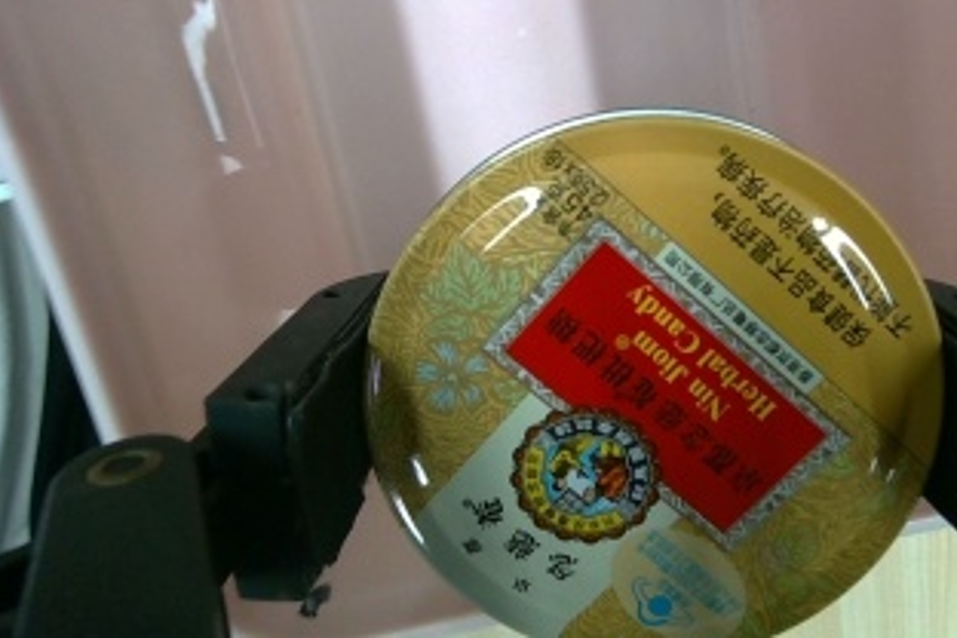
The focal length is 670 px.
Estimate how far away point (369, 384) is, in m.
0.073
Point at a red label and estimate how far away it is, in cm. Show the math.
Pixel: (614, 348)
Endpoints: (556, 295), (771, 483)
Span in pixels = √((771 - 556)² + (483 - 295)²) = 286 px
Actual span ≈ 3.0 cm
Depth = focal length · actual span / span in pixels = 670 · 3.0 / 286 = 7.0 cm
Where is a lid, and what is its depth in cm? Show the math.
Pixel: (654, 400)
Endpoints: (372, 372), (940, 372)
Span in pixels = 940 - 372 = 568 px
Actual span ≈ 6.0 cm
Depth = focal length · actual span / span in pixels = 670 · 6.0 / 568 = 7.1 cm
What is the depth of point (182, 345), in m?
0.225
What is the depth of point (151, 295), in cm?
22.1
